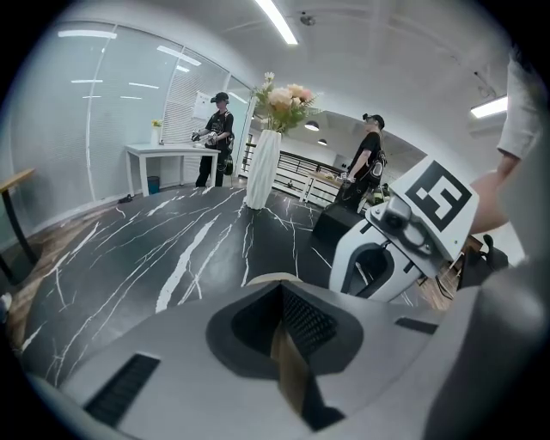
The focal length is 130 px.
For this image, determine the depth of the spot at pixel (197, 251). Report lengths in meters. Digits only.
0.184
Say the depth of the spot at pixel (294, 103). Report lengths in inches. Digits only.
9.5
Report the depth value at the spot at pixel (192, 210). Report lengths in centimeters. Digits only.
27.2
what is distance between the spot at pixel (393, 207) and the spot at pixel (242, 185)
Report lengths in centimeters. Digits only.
331.1
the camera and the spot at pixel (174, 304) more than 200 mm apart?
No.
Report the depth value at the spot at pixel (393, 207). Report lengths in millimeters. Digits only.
102
